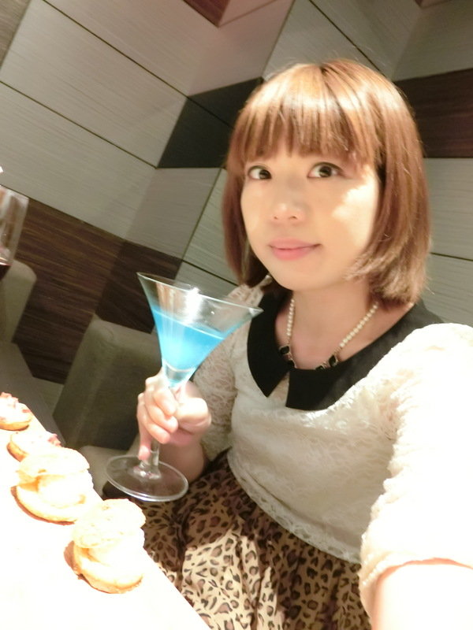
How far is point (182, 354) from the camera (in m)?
0.36
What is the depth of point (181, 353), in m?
0.36
